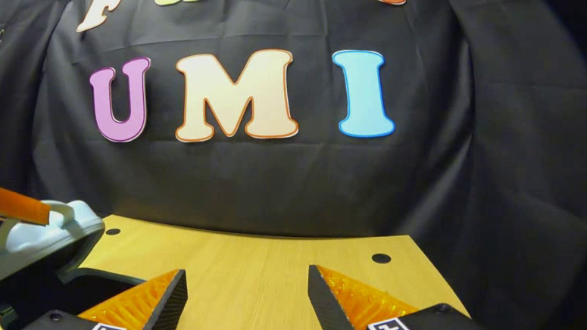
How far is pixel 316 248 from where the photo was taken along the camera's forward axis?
0.671m

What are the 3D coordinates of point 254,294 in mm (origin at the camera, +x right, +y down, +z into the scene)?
(-70, 313, 448)

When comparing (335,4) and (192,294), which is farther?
(335,4)

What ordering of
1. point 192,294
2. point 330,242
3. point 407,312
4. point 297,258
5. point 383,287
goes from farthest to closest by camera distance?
point 330,242, point 297,258, point 383,287, point 192,294, point 407,312

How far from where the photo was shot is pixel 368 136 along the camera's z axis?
27.24 inches

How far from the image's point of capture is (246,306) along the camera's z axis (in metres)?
0.401

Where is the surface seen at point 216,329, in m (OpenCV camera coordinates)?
(-0.119, 0.334, 0.322)

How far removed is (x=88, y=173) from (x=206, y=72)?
611 mm

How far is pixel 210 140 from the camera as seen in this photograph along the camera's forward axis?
2.199 ft

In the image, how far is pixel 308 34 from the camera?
2.160 feet

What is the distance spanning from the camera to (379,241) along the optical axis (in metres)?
0.717

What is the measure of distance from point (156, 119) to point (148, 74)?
18.3cm

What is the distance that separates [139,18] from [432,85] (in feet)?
3.538

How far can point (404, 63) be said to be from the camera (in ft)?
2.226

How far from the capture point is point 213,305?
0.390 metres

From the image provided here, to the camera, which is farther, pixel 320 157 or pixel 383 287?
pixel 320 157

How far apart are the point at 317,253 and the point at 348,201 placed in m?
0.199

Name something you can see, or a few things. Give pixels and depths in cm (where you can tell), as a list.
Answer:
- yellow wooden table (247,328): 33.9 cm
- lid (20,245)
